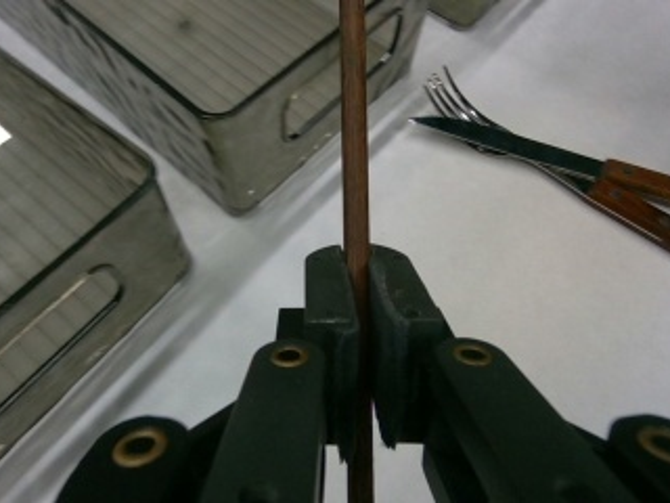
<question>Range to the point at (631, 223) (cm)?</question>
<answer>23.8 cm from the camera.</answer>
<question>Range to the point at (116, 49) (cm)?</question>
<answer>17.6 cm from the camera.</answer>
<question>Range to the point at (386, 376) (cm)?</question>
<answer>8.1 cm from the camera.</answer>
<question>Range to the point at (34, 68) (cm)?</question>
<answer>26.4 cm from the camera.</answer>
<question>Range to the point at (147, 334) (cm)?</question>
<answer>20.4 cm from the camera.</answer>
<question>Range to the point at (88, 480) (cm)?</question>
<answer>5.0 cm from the camera.</answer>
